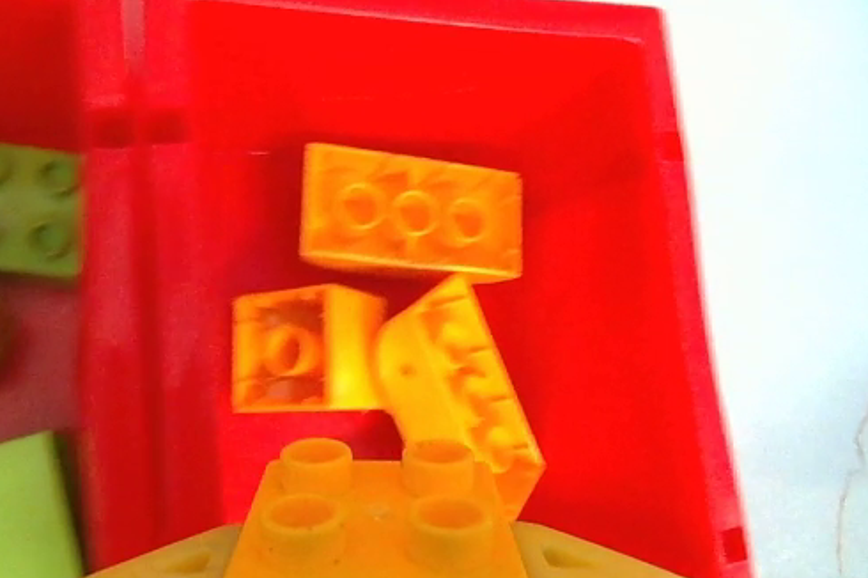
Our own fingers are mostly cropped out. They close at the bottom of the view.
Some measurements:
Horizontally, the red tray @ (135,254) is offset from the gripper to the left.
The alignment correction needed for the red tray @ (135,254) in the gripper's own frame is 42 millimeters left and 28 millimeters up.
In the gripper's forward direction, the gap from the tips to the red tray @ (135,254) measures 43 millimeters.
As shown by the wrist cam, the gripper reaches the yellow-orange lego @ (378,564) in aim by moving up.
